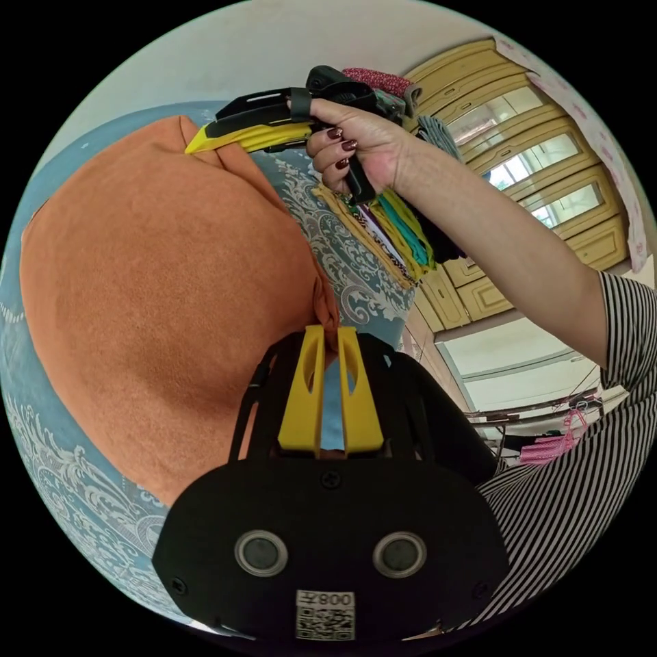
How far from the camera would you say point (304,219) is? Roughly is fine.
0.34 m or so.
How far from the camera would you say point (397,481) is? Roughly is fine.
0.05 m or so.
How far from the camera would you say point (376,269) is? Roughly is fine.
0.42 m or so.
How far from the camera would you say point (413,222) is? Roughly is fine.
0.37 m or so.
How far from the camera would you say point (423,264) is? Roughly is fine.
0.40 m or so.
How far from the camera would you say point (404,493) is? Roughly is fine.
0.04 m or so.
